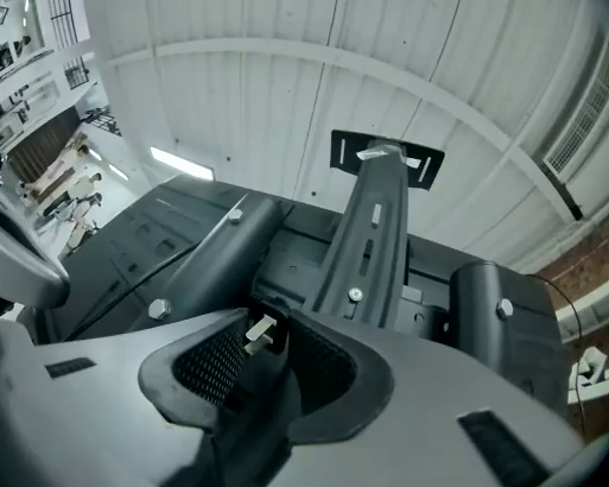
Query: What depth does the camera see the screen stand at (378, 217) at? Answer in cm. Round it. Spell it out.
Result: Twenty-one centimetres.
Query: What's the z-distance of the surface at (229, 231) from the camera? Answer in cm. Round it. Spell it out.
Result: Fourteen centimetres.
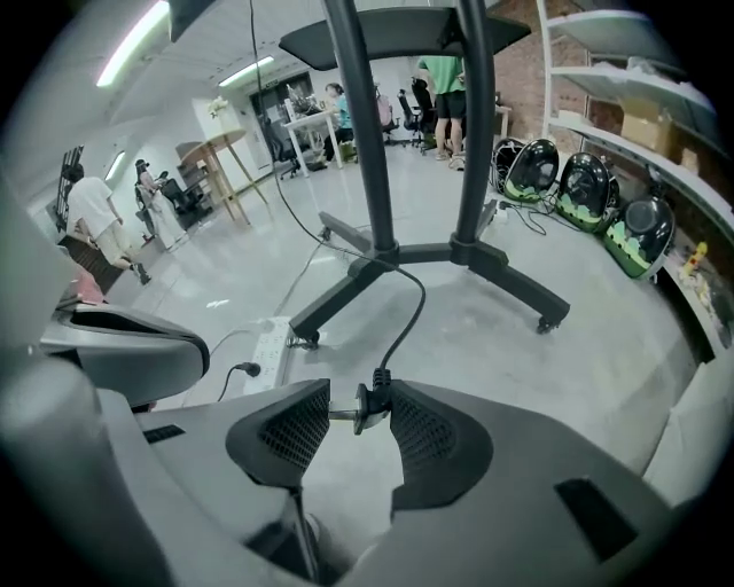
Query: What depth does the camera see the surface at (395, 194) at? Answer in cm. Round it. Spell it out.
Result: One hundred three centimetres.
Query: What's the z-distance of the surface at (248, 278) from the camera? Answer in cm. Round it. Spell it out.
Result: Sixty-nine centimetres.
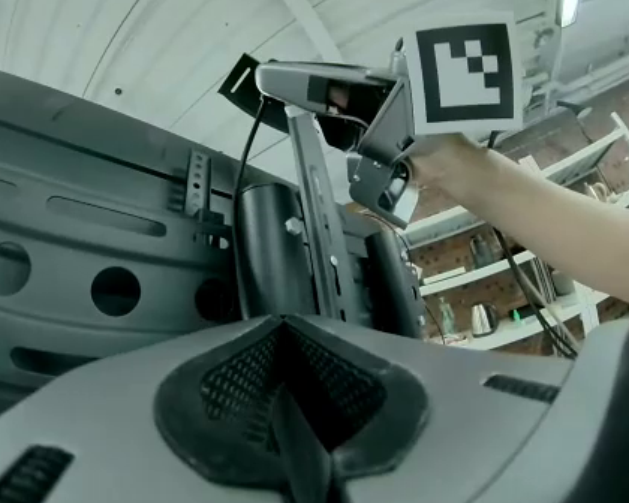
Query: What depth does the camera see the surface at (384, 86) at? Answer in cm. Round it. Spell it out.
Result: Eleven centimetres.
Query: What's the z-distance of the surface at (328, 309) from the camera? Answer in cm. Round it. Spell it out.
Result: Twenty-four centimetres.
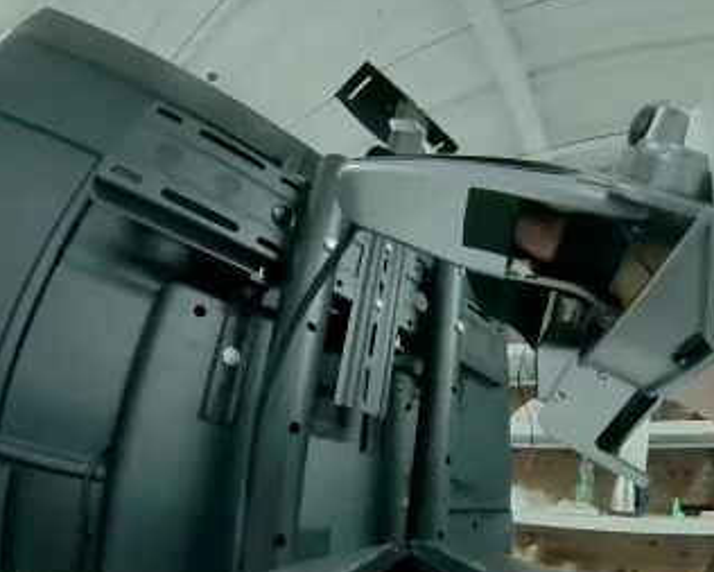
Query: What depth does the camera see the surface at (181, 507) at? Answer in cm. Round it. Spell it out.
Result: Twenty-six centimetres.
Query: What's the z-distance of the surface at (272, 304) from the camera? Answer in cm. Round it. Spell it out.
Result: Thirty-nine centimetres.
